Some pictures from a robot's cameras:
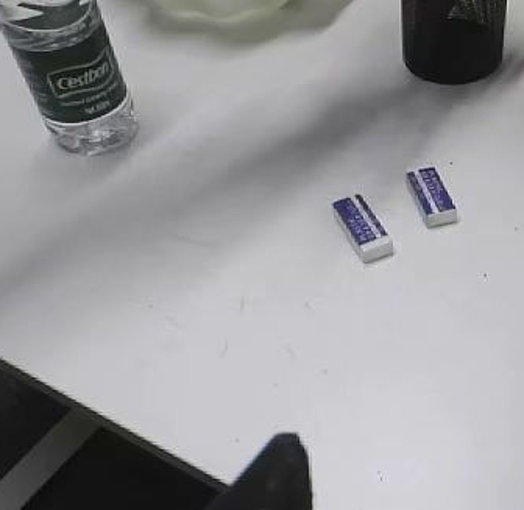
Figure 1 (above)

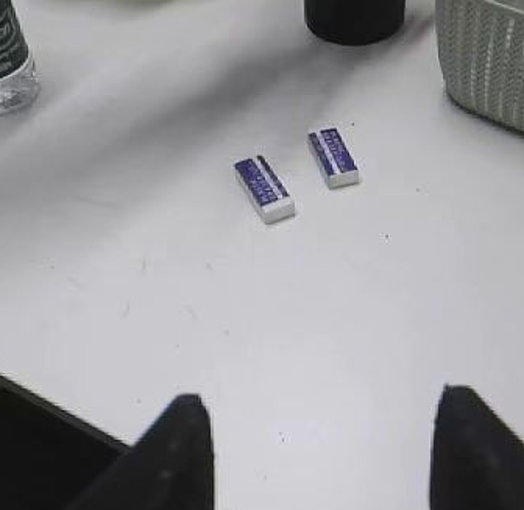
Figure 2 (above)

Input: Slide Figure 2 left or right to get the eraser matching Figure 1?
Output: Right.
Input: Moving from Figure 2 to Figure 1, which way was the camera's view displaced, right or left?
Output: Left.
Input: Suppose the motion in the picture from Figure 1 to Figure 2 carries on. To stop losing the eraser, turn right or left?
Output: Left.
